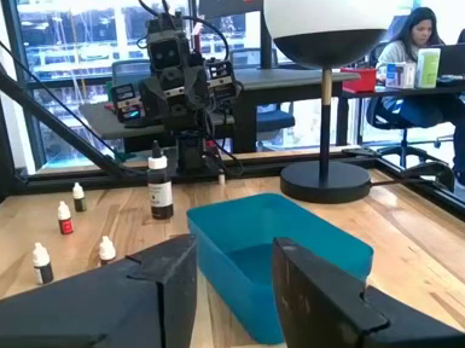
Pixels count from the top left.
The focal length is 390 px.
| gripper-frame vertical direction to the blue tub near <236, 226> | down |
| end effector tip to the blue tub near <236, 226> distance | 37.8 centimetres |
